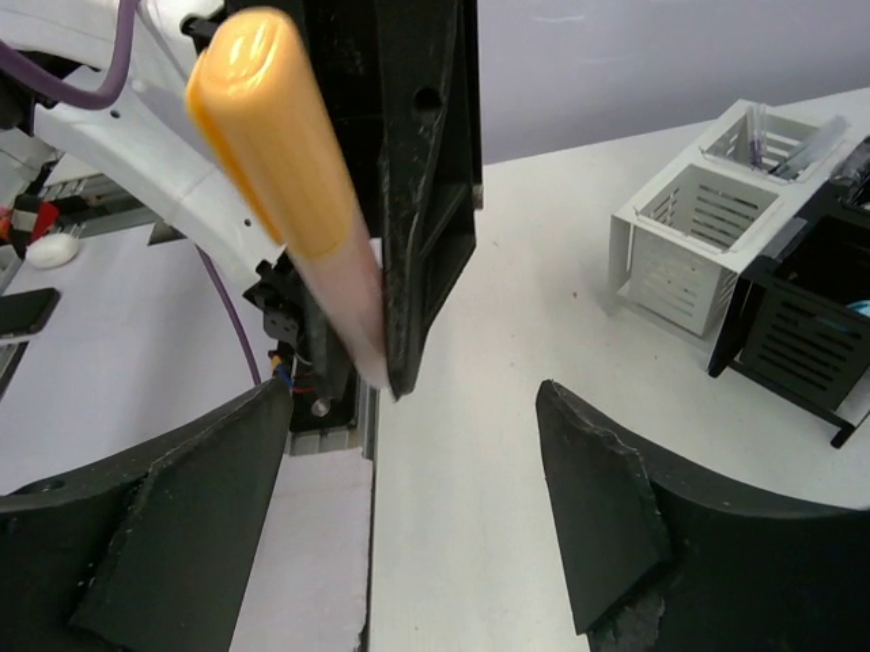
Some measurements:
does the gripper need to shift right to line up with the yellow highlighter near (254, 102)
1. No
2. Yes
1. No

